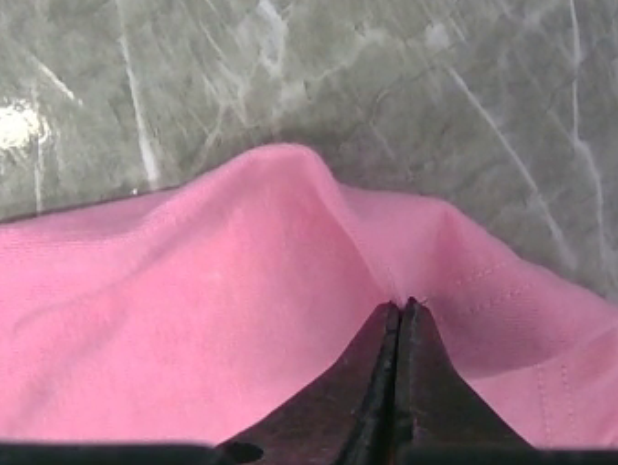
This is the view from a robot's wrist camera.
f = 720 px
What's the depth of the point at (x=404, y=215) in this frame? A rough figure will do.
156 mm

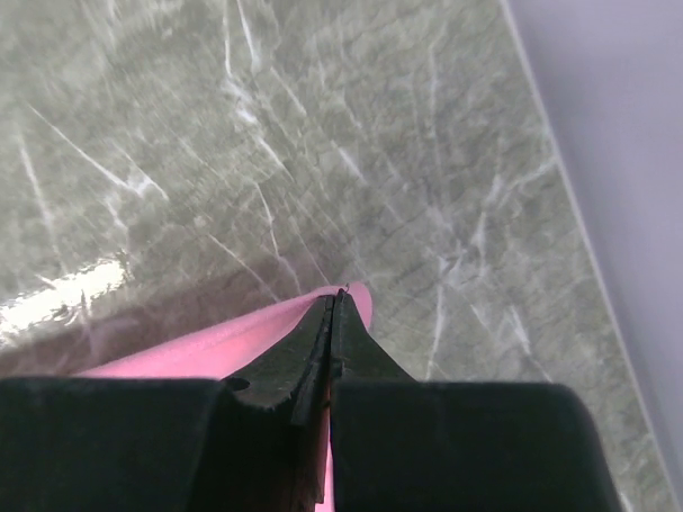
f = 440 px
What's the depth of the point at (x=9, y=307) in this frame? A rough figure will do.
196 mm

